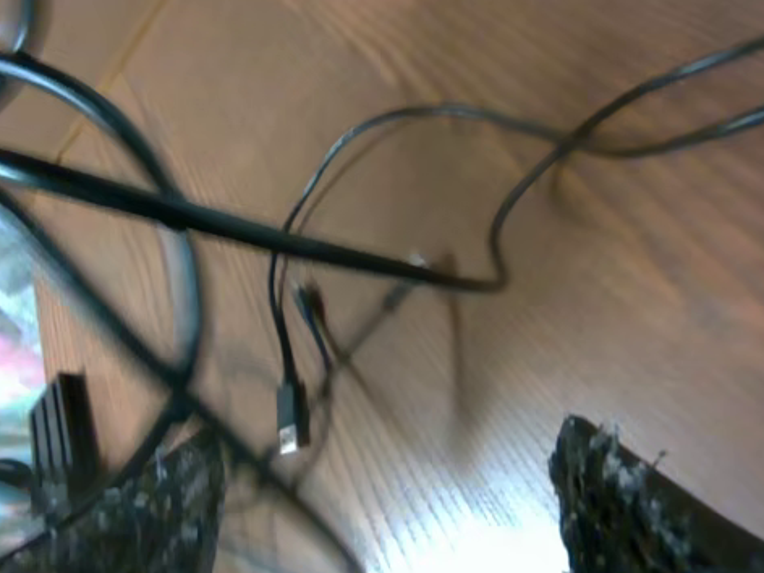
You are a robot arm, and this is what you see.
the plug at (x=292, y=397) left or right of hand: Left
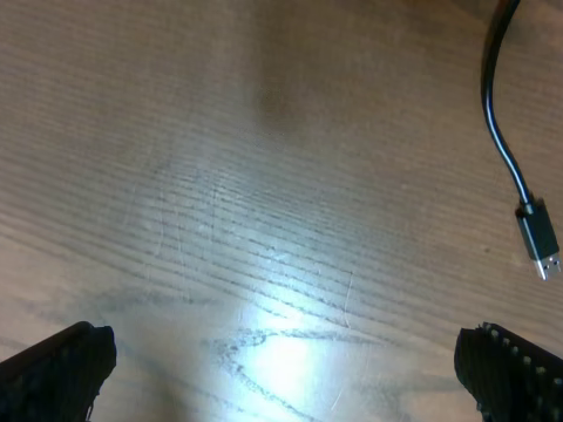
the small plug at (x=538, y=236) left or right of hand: Right
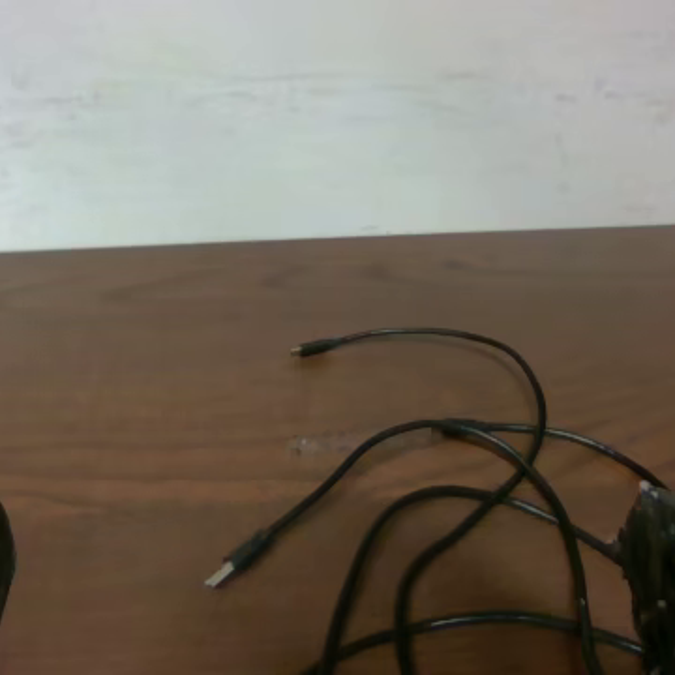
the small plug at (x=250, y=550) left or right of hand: Left
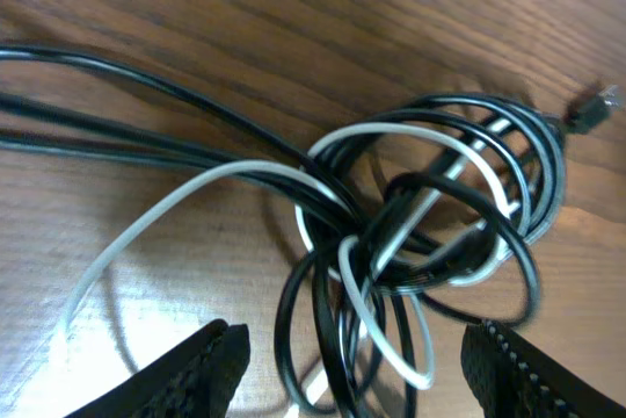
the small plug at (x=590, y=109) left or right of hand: Right
